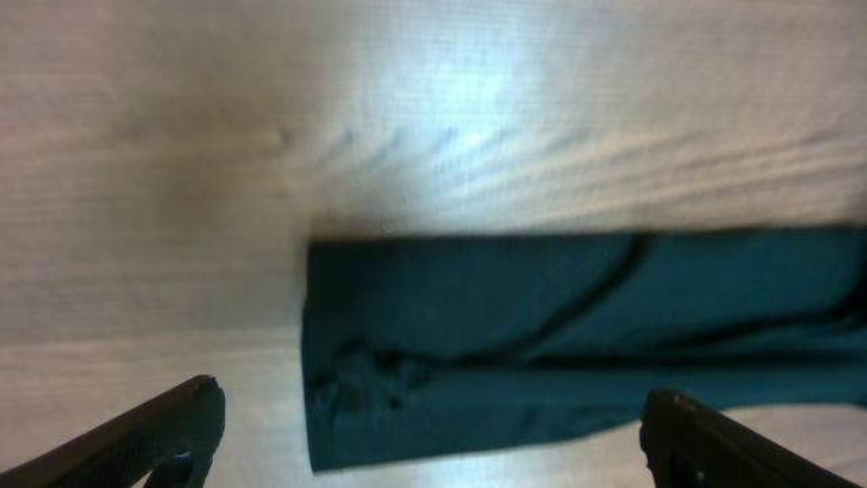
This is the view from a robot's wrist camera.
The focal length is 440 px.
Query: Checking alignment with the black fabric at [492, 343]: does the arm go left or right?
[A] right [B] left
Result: [A]
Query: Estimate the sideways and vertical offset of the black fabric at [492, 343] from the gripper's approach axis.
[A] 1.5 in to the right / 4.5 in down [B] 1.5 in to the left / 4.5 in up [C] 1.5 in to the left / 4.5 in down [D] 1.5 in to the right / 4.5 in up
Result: [A]
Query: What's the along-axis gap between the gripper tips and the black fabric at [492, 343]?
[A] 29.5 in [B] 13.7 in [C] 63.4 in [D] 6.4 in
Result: [D]
